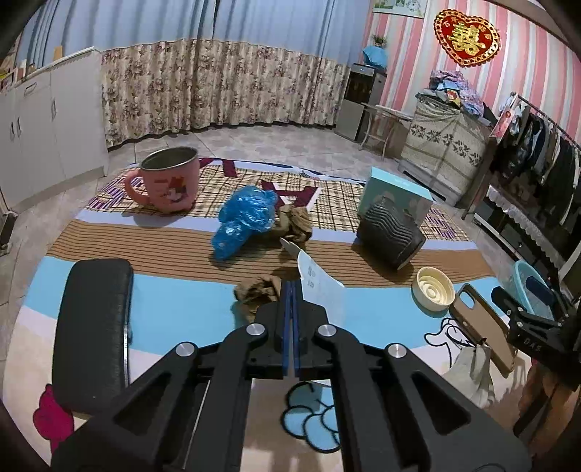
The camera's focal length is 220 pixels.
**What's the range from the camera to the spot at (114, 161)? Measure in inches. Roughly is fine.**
Somewhere near 53 in.

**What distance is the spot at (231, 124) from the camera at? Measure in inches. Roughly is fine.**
About 87 in from the camera.

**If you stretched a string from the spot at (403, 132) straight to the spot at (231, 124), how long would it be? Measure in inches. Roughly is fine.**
The distance is about 78 in.

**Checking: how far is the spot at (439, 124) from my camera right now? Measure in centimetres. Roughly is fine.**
I'd say 157 cm.

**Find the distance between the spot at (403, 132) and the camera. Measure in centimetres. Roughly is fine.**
Depth: 223 cm.

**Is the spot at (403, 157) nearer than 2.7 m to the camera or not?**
Yes

